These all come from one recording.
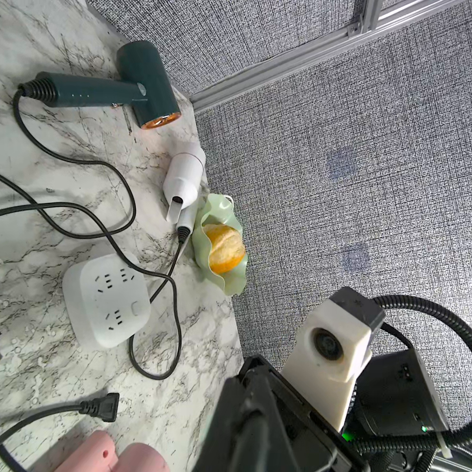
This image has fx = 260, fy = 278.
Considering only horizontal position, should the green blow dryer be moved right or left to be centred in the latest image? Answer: Right
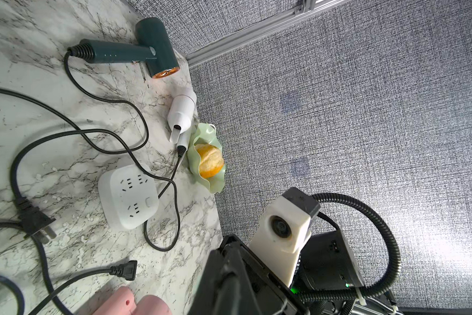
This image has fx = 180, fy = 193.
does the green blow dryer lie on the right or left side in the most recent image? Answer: Left
